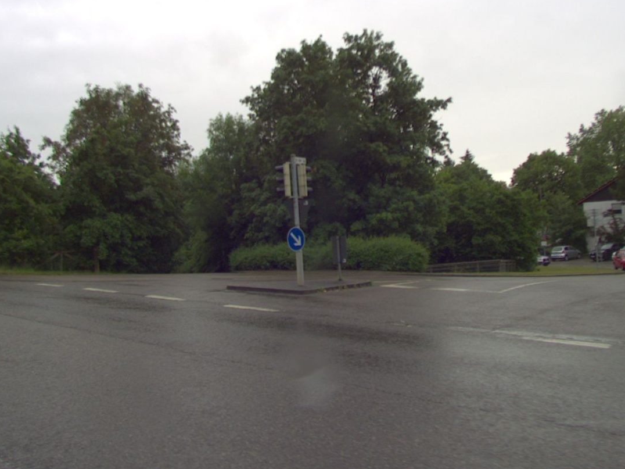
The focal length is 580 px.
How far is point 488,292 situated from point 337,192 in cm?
1568

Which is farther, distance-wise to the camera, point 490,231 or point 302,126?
point 490,231

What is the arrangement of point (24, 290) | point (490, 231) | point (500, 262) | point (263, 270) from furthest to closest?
point (490, 231) → point (500, 262) → point (263, 270) → point (24, 290)

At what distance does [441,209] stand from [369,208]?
421 centimetres

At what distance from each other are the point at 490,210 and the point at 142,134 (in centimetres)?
2403

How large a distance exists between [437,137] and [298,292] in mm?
22151

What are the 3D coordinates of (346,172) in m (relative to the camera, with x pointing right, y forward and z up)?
(1.89, 32.75, 3.39)

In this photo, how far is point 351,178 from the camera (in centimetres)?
3071

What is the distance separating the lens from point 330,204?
31.3m

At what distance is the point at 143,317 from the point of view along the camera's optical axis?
10722 millimetres

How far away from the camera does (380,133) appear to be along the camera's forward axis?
3056cm

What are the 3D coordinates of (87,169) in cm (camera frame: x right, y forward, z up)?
(-1107, 2797, 310)

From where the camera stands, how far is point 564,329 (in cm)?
910

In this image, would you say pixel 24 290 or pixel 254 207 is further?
pixel 254 207

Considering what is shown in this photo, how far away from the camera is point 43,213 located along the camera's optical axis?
85.6 feet

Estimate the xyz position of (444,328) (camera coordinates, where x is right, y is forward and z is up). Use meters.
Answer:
(2.13, 9.50, -1.48)

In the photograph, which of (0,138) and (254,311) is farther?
(0,138)

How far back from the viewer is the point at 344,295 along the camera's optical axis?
14011mm

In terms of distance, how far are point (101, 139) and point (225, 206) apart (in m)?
8.13

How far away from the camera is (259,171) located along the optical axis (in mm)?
33844

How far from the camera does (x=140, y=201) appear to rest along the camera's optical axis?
30.1 metres

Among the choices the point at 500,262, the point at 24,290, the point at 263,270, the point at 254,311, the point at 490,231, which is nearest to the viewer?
the point at 254,311

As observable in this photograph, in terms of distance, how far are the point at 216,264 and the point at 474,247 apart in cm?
2189
